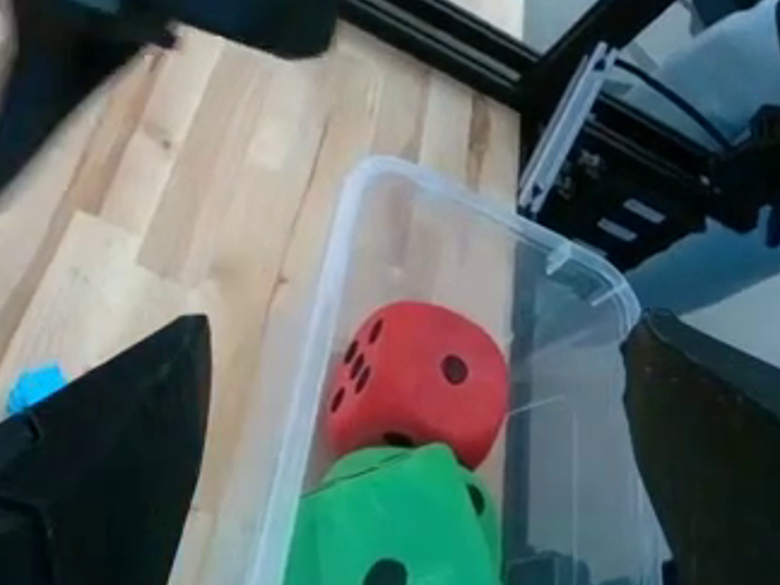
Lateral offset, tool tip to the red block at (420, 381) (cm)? About 3.1 centimetres to the right.
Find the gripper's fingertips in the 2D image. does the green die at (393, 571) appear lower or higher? The green die at (393, 571) is lower in the 2D image.
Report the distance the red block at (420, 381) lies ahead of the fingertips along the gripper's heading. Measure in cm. That'd be 28.1 centimetres.
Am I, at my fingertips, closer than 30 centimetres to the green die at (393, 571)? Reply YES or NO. YES
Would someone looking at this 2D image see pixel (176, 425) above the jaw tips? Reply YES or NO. NO.
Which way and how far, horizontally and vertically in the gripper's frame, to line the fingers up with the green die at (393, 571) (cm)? You'd move 0.8 centimetres to the right and 17.6 centimetres down.
